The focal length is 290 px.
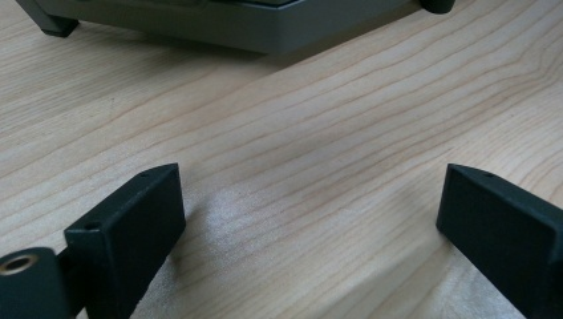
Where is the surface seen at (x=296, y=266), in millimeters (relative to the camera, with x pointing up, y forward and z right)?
(-48, 131, 7)

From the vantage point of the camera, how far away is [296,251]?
133 millimetres

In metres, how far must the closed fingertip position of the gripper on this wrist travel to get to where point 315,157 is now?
0.04

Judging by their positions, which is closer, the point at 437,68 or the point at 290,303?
the point at 290,303

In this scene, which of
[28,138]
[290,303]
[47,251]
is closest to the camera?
[47,251]

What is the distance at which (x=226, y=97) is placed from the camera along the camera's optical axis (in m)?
0.18

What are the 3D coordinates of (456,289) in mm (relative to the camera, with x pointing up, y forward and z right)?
(-57, 125, 77)

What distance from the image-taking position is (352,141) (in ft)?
0.53

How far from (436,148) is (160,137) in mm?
155

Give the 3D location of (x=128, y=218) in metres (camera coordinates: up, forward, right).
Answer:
(-0.015, 0.072, -0.038)

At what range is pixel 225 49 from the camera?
0.20 m

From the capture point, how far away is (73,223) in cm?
6.6

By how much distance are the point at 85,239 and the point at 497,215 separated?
4.07 inches

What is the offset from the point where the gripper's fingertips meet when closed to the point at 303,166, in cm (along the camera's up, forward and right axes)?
(0.4, 4.1, 0.2)

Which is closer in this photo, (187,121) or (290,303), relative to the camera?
(290,303)

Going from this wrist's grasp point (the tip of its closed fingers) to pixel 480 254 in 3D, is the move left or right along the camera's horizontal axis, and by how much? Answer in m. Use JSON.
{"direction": "right", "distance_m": 0.050}

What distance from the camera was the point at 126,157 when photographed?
15.7 cm

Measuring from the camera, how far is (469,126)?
166 mm

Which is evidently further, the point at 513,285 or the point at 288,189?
the point at 288,189

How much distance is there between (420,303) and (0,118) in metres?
0.25

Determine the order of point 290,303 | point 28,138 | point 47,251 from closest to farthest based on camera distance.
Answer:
1. point 47,251
2. point 290,303
3. point 28,138

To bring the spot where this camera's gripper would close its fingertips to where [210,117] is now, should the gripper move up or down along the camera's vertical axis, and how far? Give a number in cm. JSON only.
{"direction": "up", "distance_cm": 3.2}

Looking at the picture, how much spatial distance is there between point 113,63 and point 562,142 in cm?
27.7

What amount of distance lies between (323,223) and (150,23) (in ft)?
0.52

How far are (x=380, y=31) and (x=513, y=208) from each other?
0.17m

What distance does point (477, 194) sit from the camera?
0.08 metres

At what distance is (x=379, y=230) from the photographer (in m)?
0.14
